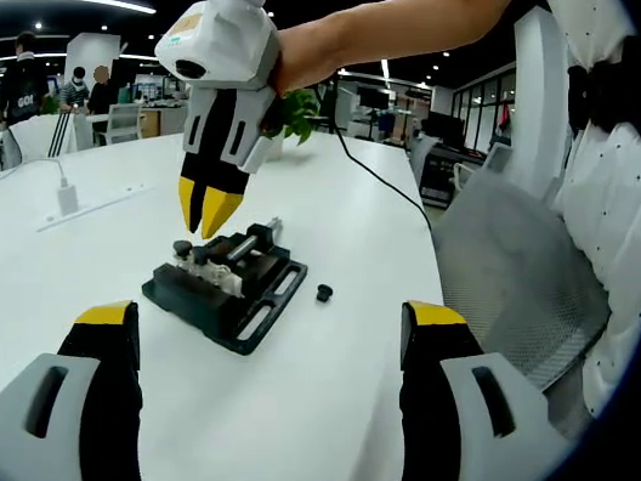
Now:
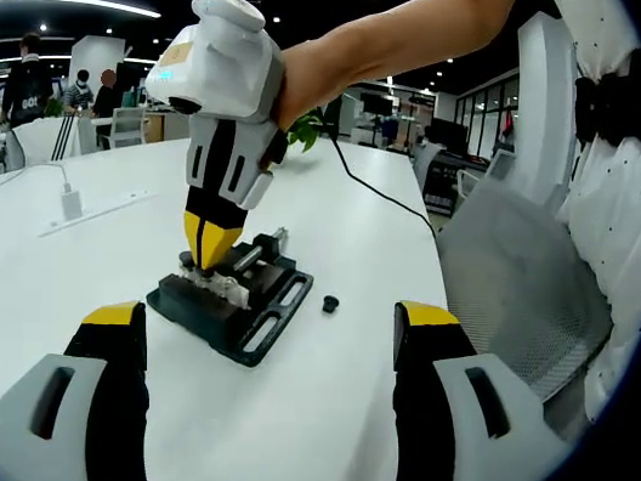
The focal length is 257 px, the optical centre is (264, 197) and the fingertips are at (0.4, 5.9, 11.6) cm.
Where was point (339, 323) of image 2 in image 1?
[334, 313]
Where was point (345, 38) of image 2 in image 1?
[340, 21]
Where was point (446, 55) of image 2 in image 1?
[440, 46]
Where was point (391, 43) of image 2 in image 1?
[385, 29]
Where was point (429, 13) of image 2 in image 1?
[422, 5]
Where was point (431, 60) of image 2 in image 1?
[426, 49]
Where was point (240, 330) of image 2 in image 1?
[234, 319]
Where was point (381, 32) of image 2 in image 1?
[376, 19]
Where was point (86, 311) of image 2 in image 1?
[80, 311]
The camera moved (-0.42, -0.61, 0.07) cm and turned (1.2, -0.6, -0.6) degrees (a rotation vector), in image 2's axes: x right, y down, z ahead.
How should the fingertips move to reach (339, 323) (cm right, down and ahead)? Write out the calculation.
Match in image 1: (334, 313)
Lens distortion: too large to triangulate
Depth ≈ 23.8 cm
Right of the camera ≈ 7.9 cm
Down from the camera ≈ 13.3 cm
From the fingertips = (right, down, depth) - fingertips = (7.9, 13.3, 23.8) - (0.4, 5.9, 11.6) = (7.5, 7.4, 12.2) cm
Between the fingers? no
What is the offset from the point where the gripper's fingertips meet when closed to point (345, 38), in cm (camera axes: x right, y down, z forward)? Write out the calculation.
Match in image 1: (340, 21)
Lens distortion: too large to triangulate
Depth ≈ 15.9 cm
Right of the camera ≈ 6.0 cm
Down from the camera ≈ -11.9 cm
From the fingertips = (right, down, depth) - fingertips = (6.0, -11.9, 15.9) - (0.4, 5.9, 11.6) = (5.6, -17.8, 4.3) cm
Between the fingers? no
